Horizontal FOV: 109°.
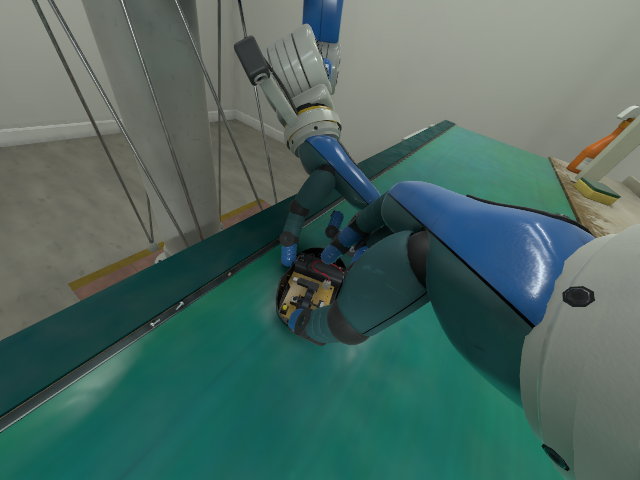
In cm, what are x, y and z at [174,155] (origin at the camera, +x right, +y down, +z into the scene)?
(-24.0, -13.9, 37.8)

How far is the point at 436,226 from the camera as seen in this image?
0.077 meters

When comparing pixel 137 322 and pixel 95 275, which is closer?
pixel 137 322

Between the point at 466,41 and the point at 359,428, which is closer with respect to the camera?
the point at 359,428

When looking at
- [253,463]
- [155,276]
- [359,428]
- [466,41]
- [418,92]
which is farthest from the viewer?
[418,92]

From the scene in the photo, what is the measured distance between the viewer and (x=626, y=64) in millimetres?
1064

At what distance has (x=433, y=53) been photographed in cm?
143.2

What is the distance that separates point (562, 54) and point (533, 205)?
4.158ft

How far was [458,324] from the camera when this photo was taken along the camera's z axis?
0.061m

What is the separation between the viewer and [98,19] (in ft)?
1.113

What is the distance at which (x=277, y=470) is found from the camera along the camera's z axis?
5.44 inches

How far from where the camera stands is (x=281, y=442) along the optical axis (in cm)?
14.8

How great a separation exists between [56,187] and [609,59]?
114.91 inches

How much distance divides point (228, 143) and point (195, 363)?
2.360 m

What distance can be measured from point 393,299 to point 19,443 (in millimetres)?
215

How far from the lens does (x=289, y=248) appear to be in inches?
9.52

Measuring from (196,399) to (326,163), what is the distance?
0.714ft

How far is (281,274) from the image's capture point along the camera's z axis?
245mm

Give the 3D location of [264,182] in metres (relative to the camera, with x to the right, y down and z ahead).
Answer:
(-0.433, -0.449, 1.791)

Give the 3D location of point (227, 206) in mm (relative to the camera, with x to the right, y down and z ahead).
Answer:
(-599, -217, 1487)

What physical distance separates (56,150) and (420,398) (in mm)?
2415

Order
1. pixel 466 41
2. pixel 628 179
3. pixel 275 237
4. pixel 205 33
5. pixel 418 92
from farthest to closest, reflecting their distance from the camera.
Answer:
pixel 205 33
pixel 418 92
pixel 466 41
pixel 628 179
pixel 275 237

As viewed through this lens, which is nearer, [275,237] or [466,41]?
[275,237]
